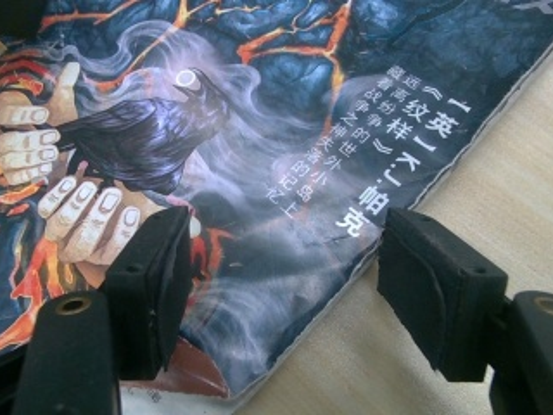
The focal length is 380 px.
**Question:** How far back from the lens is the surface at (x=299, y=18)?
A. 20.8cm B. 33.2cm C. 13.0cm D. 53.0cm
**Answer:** C

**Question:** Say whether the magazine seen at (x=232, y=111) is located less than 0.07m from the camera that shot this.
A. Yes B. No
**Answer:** B

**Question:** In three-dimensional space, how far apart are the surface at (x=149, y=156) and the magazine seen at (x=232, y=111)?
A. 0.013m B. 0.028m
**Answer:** B

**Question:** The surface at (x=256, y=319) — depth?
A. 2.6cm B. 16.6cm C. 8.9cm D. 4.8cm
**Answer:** C

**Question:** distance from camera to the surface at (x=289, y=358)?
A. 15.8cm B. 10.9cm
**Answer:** B

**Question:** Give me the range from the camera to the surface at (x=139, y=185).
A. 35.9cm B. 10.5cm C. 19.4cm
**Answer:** B

